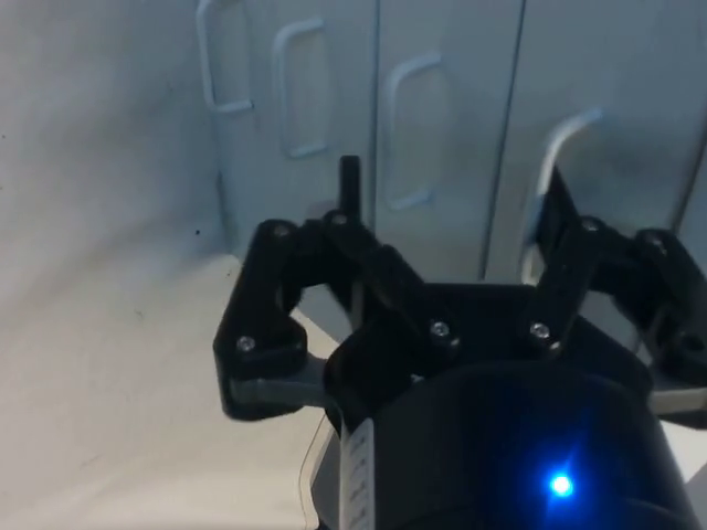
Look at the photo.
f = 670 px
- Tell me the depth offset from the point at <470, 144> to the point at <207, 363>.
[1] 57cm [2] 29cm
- 2
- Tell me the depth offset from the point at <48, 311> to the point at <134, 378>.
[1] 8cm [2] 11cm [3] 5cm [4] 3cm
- 1
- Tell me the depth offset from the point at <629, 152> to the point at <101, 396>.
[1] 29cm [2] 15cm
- 1
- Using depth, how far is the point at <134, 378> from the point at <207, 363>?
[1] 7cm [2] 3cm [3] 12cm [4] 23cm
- 1
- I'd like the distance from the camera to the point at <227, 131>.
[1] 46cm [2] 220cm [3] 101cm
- 1
